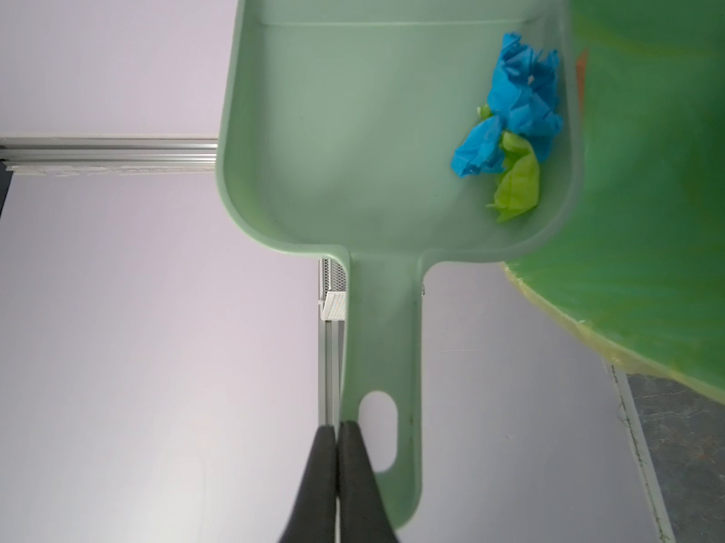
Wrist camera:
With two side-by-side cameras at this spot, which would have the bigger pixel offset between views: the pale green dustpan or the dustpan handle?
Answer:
The dustpan handle
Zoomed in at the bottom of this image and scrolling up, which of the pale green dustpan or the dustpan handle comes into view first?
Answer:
The dustpan handle
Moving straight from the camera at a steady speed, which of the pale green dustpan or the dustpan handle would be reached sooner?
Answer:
The dustpan handle
